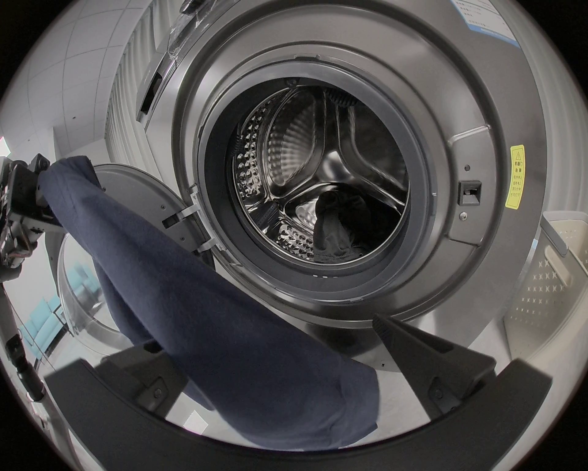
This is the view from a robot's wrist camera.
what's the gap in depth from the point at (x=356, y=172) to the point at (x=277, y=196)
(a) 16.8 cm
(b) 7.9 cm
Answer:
(a)
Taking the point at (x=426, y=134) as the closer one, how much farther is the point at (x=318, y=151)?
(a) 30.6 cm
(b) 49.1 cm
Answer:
(a)
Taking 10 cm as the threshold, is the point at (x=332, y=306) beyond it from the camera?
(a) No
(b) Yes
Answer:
(b)
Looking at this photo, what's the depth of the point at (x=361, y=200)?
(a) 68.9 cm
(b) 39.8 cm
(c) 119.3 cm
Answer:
(b)
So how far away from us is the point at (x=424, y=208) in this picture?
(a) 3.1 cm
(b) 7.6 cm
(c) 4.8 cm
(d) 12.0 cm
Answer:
(d)
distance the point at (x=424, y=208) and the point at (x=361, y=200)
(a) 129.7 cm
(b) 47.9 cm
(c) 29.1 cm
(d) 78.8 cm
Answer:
(c)
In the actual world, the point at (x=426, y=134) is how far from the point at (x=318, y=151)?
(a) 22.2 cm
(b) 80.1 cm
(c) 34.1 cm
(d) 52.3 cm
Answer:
(c)
